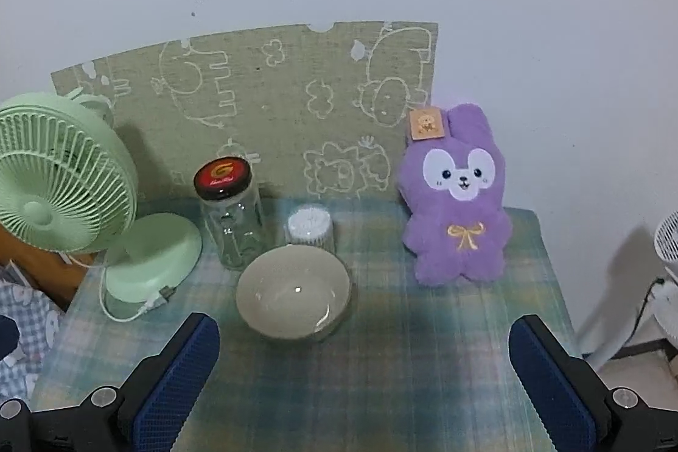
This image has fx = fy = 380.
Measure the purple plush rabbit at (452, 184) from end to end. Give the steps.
True size ~ 20.4 cm
Opposite edges: (447, 111), (460, 275)
Size in the image = sqrt((460 - 447)**2 + (275 - 111)**2) = 165 px
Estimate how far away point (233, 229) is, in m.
0.421
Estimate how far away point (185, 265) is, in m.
0.483
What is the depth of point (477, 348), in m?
0.391
